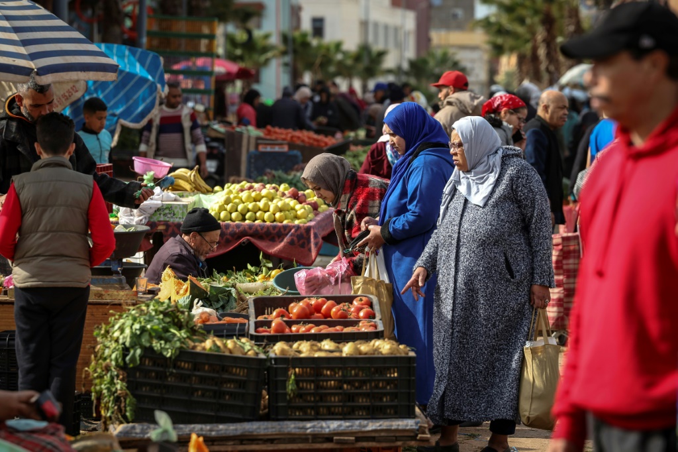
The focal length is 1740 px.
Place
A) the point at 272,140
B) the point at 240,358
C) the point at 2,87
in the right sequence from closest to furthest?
the point at 240,358 → the point at 2,87 → the point at 272,140

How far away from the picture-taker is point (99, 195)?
9.04 meters

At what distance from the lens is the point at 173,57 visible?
30.7m

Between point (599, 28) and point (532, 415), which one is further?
point (532, 415)

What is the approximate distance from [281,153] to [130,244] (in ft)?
43.5

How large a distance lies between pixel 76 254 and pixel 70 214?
216mm

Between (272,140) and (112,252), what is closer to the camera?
(112,252)

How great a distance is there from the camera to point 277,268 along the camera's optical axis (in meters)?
16.2

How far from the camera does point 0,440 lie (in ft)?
20.3

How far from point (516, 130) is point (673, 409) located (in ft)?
35.7

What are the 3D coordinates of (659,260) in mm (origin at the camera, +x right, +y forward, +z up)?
(817, 4431, -89)

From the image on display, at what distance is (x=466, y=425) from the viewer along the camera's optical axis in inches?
457

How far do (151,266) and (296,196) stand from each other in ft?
18.6

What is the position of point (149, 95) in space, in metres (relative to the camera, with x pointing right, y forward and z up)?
(-2.33, 21.42, 1.60)

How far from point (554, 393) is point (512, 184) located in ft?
3.75

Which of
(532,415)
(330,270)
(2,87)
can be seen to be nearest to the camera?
(532,415)

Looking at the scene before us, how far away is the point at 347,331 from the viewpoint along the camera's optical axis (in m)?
8.89

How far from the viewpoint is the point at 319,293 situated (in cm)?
1155

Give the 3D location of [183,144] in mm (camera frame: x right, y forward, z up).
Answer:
(-2075, 23245, 1093)

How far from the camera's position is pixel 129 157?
23737mm

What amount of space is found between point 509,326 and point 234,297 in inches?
129

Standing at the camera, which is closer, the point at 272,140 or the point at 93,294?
the point at 93,294

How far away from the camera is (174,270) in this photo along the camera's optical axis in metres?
12.2
